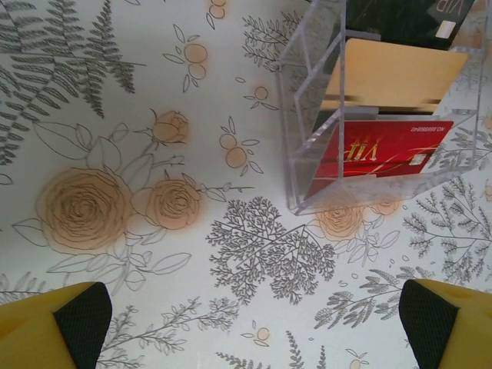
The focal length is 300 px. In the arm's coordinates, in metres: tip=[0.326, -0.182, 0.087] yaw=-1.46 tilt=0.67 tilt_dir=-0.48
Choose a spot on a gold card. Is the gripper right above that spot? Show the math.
Gold card: at (392, 73)
Where the gripper would land: (199, 261)
Error right in the picture ≈ 0.089 m
Error up in the picture ≈ 0.096 m
Picture right, in the arm's axes = (cos(yaw), sin(yaw)) = (cos(-1.46), sin(-1.46)) = (0.111, -0.994)
Picture up, in the arm's axes = (-sin(yaw), cos(yaw)) = (0.994, 0.111)
Move = error right × picture right + error up × picture up = 0.089 × (0.111, -0.994) + 0.096 × (0.994, 0.111) = (0.105, -0.078) m
Target = tip + move = (0.326, -0.182) + (0.105, -0.078) = (0.431, -0.260) m
Length of the move = √(0.105² + (-0.078)²) = 0.131 m
Lined up (within 0.02 m)? 0.131 ≥ 0.02, so no
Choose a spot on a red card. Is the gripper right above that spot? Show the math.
Red card: at (369, 150)
Where the gripper would land: (199, 261)
Error right in the picture ≈ 0.086 m
Error up in the picture ≈ 0.059 m
Picture right, in the arm's axes = (cos(yaw), sin(yaw)) = (cos(-1.46), sin(-1.46)) = (0.111, -0.994)
Picture up, in the arm's axes = (-sin(yaw), cos(yaw)) = (0.994, 0.111)
Move = error right × picture right + error up × picture up = 0.086 × (0.111, -0.994) + 0.059 × (0.994, 0.111) = (0.068, -0.079) m
Target = tip + move = (0.326, -0.182) + (0.068, -0.079) = (0.394, -0.261) m
Length of the move = √(0.068² + (-0.079)²) = 0.104 m
Lined up (within 0.02 m)? 0.104 ≥ 0.02, so no
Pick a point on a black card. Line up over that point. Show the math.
Black card: at (407, 15)
Where the gripper would land: (199, 261)
Error right in the picture ≈ 0.094 m
Error up in the picture ≈ 0.124 m
Picture right, in the arm's axes = (cos(yaw), sin(yaw)) = (cos(-1.46), sin(-1.46)) = (0.111, -0.994)
Picture up, in the arm's axes = (-sin(yaw), cos(yaw)) = (0.994, 0.111)
Move = error right × picture right + error up × picture up = 0.094 × (0.111, -0.994) + 0.124 × (0.994, 0.111) = (0.134, -0.080) m
Target = tip + move = (0.326, -0.182) + (0.134, -0.080) = (0.460, -0.262) m
Length of the move = √(0.134² + (-0.080)²) = 0.156 m
Already lined up (within 0.02 m)? 0.156 ≥ 0.02, so no
